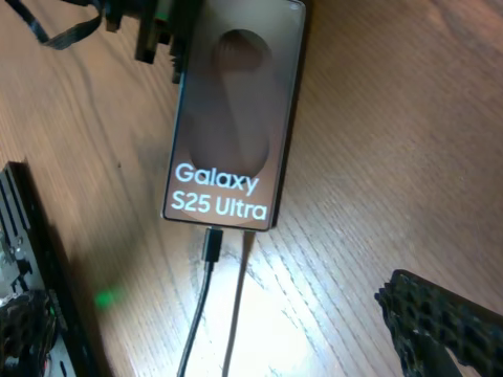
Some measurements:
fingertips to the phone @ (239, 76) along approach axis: 16.5 centimeters
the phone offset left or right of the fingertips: right 2.4 centimeters
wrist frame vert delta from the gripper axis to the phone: up 4.4 centimeters
